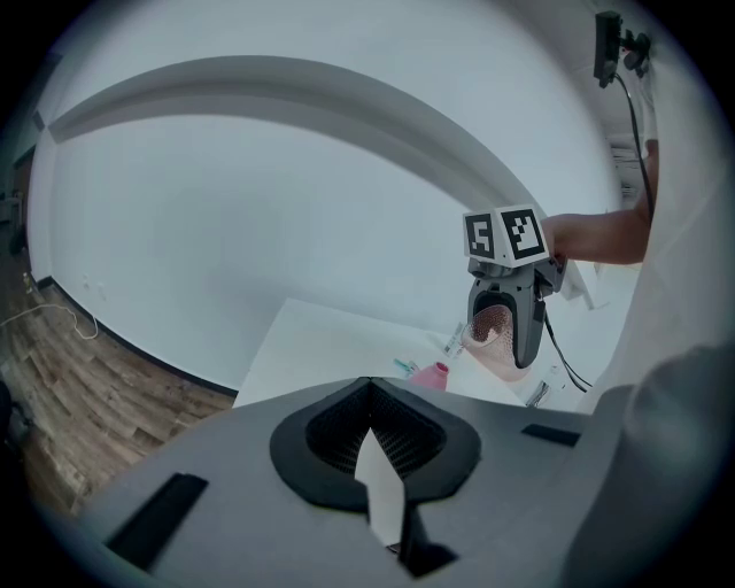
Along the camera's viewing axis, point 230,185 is 44 cm out.
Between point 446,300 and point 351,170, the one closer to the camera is point 351,170.
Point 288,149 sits 44 cm from the camera.
